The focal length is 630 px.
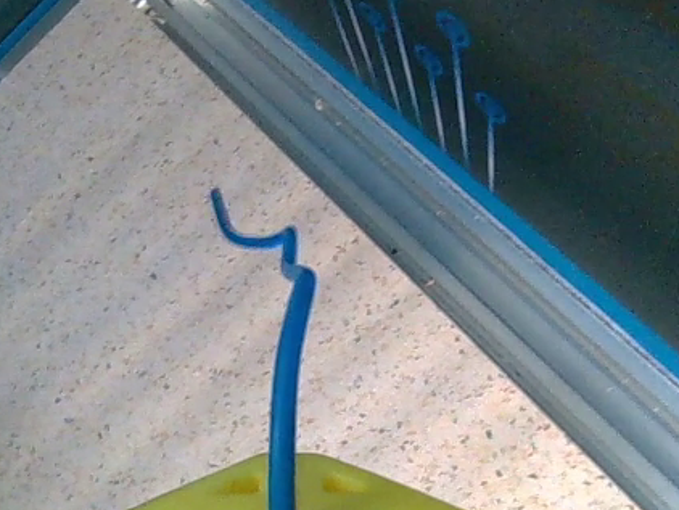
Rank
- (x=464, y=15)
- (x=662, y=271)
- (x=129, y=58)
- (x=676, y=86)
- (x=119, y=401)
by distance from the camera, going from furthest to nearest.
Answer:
(x=129, y=58) → (x=119, y=401) → (x=662, y=271) → (x=464, y=15) → (x=676, y=86)

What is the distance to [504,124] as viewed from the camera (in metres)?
0.272

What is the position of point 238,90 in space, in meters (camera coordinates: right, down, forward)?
(-0.067, -0.110, 0.416)

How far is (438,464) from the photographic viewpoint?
32.2cm

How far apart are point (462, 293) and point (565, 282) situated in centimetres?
5.3

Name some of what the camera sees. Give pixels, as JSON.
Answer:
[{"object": "blue cable", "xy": [290, 325]}]

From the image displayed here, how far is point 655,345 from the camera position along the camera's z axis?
32.1cm

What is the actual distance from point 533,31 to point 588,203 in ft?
0.308

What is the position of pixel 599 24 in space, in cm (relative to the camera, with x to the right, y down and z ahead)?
(6.7, -6.0, 16.9)

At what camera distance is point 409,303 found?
348mm

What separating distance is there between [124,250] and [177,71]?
0.427 feet

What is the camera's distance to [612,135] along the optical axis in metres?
0.208

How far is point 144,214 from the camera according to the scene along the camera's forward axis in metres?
0.403

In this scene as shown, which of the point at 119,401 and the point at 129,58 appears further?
the point at 129,58

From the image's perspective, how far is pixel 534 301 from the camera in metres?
0.342

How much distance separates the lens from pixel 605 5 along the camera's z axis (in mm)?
161

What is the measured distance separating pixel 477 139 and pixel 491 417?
0.452ft

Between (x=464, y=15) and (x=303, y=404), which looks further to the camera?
(x=303, y=404)
